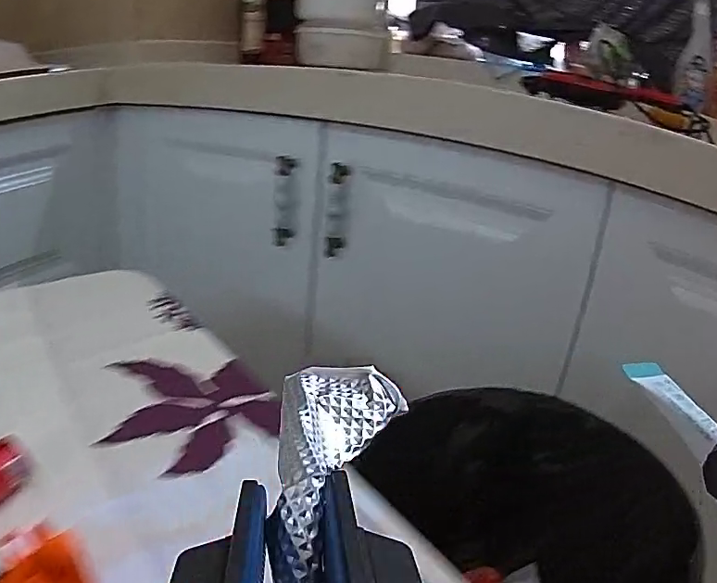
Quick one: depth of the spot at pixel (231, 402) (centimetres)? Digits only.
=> 31.1
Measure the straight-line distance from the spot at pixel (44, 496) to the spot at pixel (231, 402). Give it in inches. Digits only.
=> 4.7
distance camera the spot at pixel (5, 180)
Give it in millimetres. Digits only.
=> 695
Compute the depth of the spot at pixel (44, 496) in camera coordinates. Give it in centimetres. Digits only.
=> 22.2
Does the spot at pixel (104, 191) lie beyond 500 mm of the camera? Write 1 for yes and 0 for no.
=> 1
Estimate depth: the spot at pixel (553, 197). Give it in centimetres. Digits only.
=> 56.8
